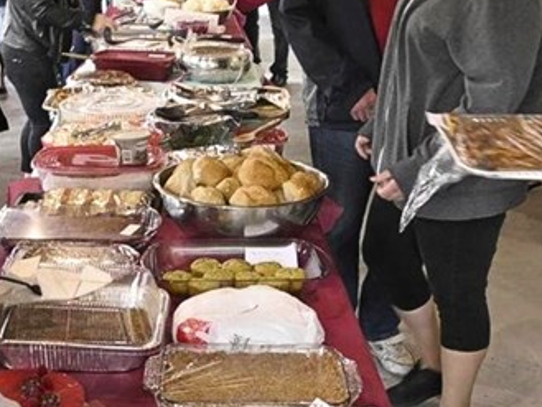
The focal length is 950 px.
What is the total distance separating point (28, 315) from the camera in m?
1.30

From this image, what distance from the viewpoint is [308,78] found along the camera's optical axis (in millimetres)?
2516

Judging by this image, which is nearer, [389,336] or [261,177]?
[261,177]

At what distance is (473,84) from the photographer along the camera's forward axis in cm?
176

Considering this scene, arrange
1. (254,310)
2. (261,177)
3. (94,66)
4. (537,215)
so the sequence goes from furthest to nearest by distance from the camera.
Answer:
(537,215), (94,66), (261,177), (254,310)

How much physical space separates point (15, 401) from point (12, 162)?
3.31 m

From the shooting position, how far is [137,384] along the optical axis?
1.22 meters

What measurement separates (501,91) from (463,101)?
0.09 metres

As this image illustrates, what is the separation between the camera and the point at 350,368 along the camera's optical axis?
3.97 ft

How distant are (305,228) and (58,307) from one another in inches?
21.3

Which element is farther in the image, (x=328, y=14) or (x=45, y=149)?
(x=328, y=14)

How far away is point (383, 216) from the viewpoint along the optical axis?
224 centimetres

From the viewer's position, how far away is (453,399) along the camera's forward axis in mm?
2118

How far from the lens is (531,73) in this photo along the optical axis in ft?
5.84

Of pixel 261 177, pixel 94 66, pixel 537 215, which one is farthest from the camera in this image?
pixel 537 215

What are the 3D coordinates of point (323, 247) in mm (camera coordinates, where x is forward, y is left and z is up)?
(1648, -90, -77)

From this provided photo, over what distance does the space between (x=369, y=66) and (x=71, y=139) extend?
0.81m

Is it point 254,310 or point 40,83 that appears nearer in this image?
point 254,310

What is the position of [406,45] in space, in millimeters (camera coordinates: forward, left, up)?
(1883, -262, 309)

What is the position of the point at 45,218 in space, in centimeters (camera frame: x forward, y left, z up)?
(166, 40, -3)

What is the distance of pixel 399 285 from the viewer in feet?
7.48

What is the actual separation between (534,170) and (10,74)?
2569 millimetres

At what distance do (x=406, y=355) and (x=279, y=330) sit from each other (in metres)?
1.31
